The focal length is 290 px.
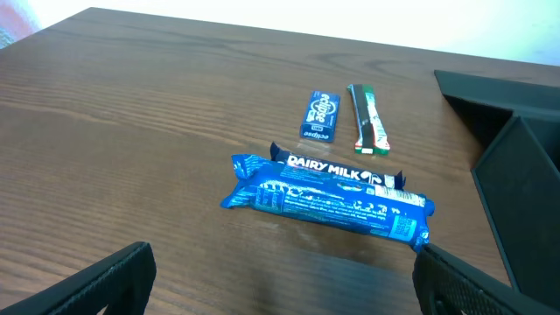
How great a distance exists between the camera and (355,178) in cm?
27.6

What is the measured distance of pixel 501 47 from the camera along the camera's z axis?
540 mm

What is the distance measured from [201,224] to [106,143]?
16.8 centimetres

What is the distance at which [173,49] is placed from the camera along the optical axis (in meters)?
0.505

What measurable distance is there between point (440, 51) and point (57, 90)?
668mm

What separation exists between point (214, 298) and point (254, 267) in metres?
0.038

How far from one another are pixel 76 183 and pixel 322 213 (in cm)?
24.8

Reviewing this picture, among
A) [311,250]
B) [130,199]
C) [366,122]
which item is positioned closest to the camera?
[311,250]

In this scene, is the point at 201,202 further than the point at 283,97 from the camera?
No

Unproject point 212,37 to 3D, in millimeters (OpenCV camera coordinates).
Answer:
(-136, -235, 548)

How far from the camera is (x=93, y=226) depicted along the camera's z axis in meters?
0.253

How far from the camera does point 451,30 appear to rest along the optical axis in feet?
1.761

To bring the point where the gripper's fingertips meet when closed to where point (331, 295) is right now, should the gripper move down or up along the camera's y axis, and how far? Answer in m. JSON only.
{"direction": "down", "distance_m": 0.073}

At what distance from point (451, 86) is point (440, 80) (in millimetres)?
22

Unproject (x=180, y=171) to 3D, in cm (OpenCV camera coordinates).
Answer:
(-10.9, 1.5, 30.3)

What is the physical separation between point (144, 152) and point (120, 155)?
0.085 ft

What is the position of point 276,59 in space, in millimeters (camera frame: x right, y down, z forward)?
(-11, -172, 496)

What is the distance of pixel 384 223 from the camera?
0.775 ft

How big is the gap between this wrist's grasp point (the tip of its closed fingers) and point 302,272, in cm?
15.0

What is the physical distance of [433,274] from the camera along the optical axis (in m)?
0.084

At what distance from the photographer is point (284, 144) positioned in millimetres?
341

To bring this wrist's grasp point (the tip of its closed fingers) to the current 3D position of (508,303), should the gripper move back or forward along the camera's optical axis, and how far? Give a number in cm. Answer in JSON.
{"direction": "back", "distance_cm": 3.7}

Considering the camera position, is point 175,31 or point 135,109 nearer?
point 135,109

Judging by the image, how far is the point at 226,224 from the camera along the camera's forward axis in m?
0.260

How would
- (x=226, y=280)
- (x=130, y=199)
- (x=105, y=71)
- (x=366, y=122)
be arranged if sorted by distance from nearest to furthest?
(x=226, y=280)
(x=130, y=199)
(x=366, y=122)
(x=105, y=71)

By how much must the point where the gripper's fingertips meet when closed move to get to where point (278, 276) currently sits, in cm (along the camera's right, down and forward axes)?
(-0.2, 6.2, 13.3)

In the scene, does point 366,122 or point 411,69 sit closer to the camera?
point 366,122
